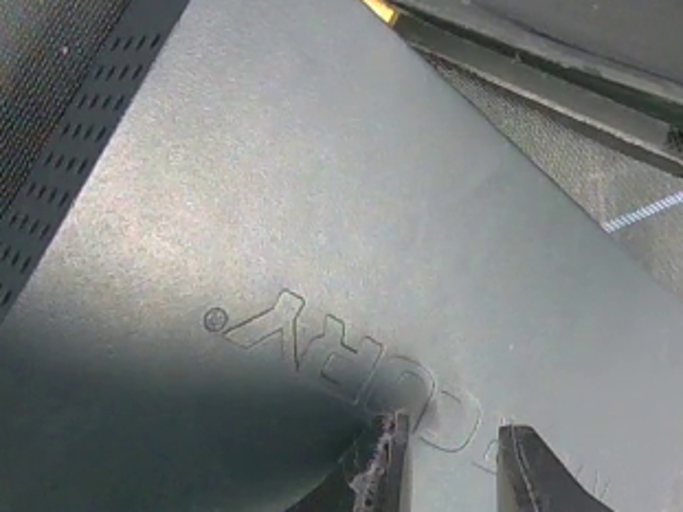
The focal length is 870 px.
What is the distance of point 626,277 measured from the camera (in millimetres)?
178

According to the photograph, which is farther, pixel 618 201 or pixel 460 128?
pixel 618 201

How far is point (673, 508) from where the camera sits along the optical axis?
248mm

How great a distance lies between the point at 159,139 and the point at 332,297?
3.6 centimetres

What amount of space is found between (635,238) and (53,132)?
14.5cm

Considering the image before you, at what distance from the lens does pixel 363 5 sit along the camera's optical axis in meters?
0.135

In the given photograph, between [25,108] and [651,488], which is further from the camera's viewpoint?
[651,488]

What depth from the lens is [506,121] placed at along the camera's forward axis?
0.188m

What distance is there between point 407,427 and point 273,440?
24 millimetres

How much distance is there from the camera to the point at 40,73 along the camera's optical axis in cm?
13.8

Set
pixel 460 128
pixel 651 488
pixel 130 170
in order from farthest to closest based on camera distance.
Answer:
1. pixel 651 488
2. pixel 460 128
3. pixel 130 170

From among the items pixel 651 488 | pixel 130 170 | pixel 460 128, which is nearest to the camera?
pixel 130 170

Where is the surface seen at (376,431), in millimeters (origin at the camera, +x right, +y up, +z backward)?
(6, -28, -135)

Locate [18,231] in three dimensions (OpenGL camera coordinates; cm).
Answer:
(-4.4, 0.3, -12.7)

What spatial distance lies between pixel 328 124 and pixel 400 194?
0.057 feet

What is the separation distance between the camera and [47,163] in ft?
0.438

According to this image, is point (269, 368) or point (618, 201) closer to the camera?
point (269, 368)

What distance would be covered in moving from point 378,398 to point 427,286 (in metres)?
0.021

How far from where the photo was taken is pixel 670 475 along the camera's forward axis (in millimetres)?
198

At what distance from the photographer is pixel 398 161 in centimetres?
14.2

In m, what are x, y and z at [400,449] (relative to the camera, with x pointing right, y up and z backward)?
(0.009, -0.029, -0.130)

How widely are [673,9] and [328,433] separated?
0.296 ft

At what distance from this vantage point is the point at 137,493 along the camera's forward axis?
0.126m
